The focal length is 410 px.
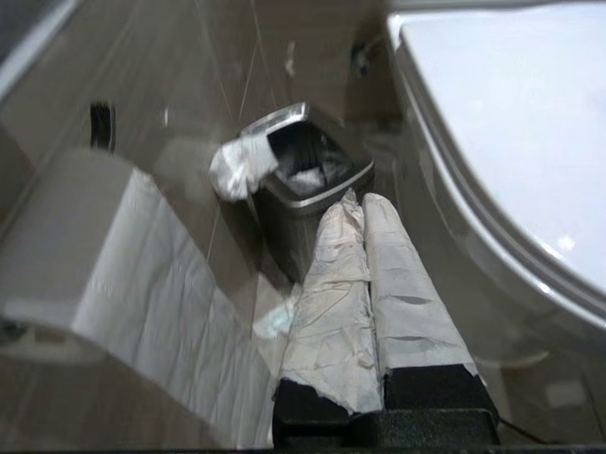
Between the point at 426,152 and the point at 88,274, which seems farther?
the point at 426,152

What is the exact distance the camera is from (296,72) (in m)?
1.073

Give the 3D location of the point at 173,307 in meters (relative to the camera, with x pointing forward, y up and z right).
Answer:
(0.275, -0.053, -0.086)

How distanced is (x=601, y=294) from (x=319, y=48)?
87.4 cm

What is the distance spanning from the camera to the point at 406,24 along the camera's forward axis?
59.5 centimetres

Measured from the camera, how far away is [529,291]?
0.381 m

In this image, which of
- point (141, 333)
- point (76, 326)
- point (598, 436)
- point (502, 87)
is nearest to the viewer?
point (76, 326)

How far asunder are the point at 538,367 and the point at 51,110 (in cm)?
77.7

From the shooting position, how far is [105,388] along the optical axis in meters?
0.358

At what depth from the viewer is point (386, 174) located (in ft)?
3.451

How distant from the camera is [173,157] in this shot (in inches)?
19.74

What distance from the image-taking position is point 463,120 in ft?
1.494

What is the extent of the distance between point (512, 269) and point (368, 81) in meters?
0.794

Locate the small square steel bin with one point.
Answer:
(307, 183)

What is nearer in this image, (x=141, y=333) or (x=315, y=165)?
(x=141, y=333)

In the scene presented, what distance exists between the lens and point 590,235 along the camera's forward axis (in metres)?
0.356

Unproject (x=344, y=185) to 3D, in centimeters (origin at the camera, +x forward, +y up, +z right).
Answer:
(62.4, 6.4, 6.3)

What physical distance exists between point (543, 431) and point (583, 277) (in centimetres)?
43.2
